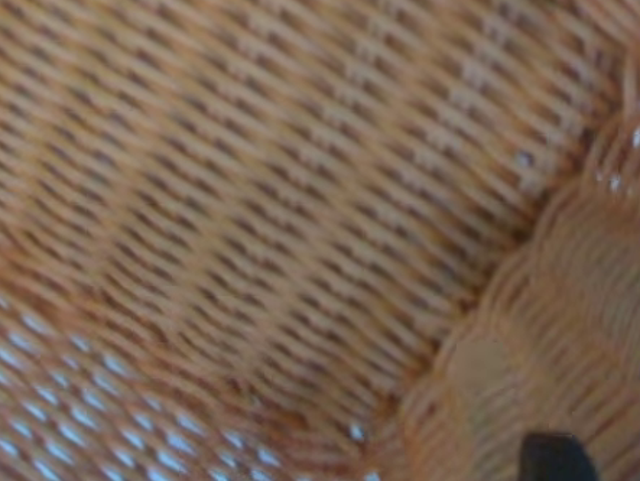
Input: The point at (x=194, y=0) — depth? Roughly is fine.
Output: 21 centimetres
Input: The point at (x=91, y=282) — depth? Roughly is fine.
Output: 23 centimetres
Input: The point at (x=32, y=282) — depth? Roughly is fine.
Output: 23 centimetres
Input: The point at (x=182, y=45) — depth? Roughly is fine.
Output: 21 centimetres
